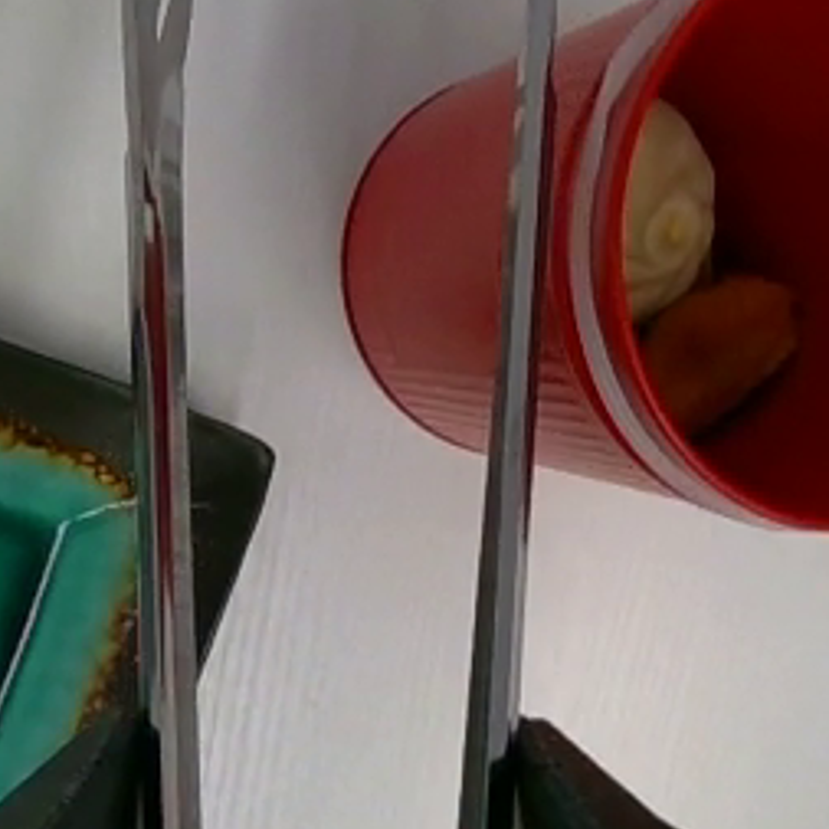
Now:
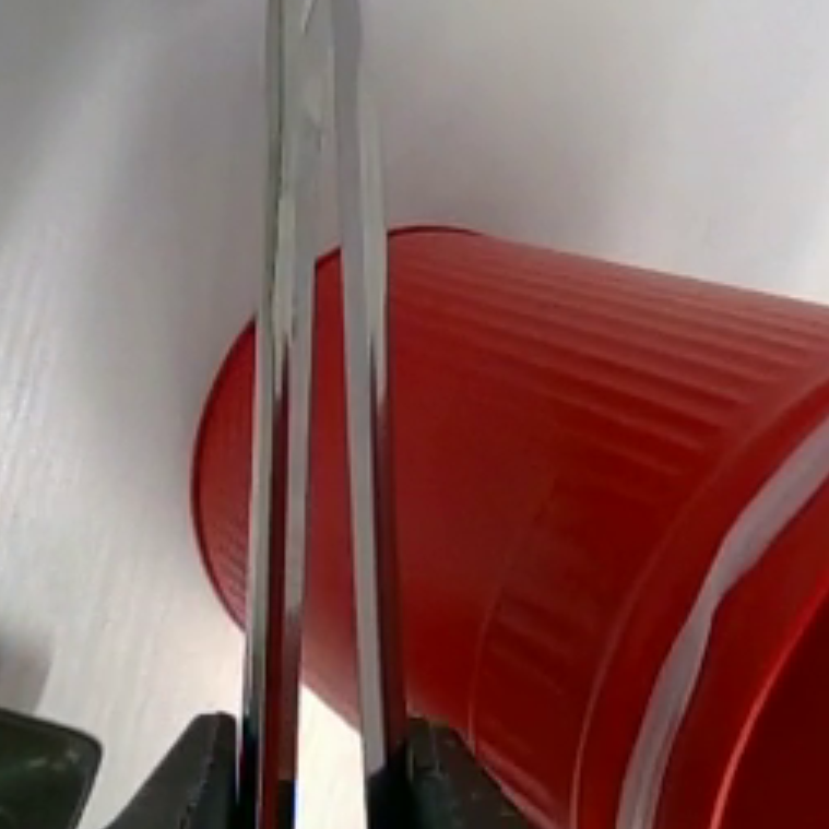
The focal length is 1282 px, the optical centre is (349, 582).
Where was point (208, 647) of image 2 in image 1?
[363, 413]
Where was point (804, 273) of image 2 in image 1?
out of view
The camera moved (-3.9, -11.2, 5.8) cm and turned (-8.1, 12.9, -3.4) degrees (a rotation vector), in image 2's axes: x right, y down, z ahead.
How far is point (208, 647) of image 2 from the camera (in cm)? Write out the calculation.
In image 1: (363, 413)
Lens distortion: small
Corrected for the turn = (363, 413) rotated by (8.1, -12.9, 3.4) degrees = (82, 209)
Disparity in y = 209 - 647 = -438 px
Pixels from centre = 209 - 582 = -373 px
Depth = (focal length * move down - pixels from centre * move ahead) / disparity = (1282 * (-11.2) - (-373) * 5.8) / (-438) = (-14358.4 - (-2163.4)) / (-438) = -12195 / (-438) = 27.8 cm
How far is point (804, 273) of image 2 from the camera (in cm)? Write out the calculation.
In image 1: out of view, so can't triangulate
Depth: about 32.8 cm
